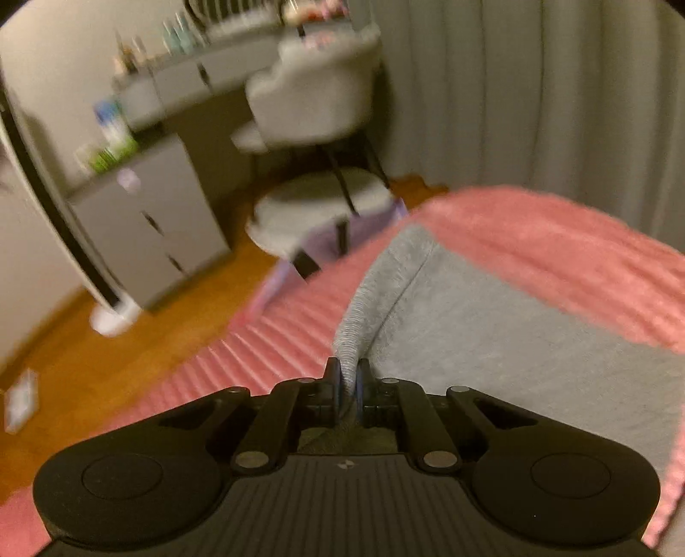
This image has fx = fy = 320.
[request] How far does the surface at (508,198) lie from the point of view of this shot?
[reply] 30.6cm
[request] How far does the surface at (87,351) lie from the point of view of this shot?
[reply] 102.1cm
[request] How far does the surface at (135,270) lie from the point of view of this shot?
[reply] 102.0cm
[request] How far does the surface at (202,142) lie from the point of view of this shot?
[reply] 101.9cm
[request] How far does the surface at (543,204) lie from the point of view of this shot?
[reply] 29.2cm
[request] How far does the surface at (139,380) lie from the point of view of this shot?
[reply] 88.6cm
